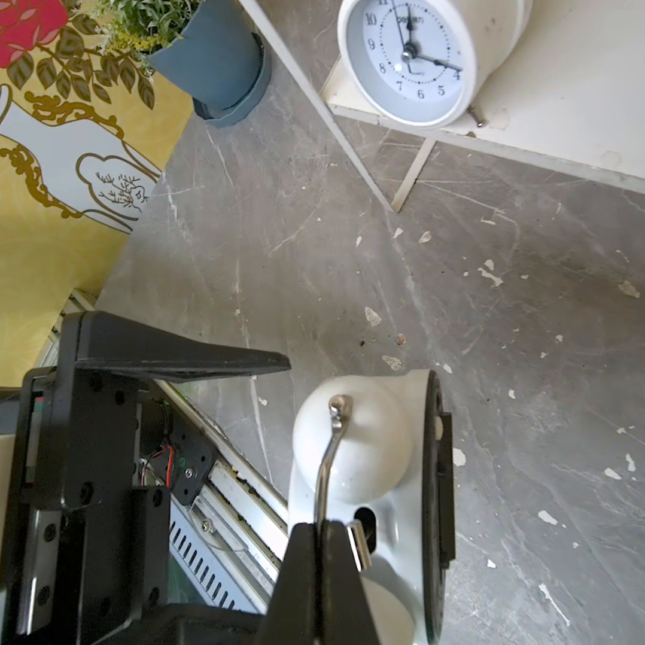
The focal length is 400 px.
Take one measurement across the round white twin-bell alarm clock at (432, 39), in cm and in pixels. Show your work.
Real span: about 8.4 cm
Edges: (338, 39), (518, 39)
Span in the image = 518 - 338 = 180 px
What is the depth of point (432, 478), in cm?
12.2
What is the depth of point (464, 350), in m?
0.36
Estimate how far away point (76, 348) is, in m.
0.16
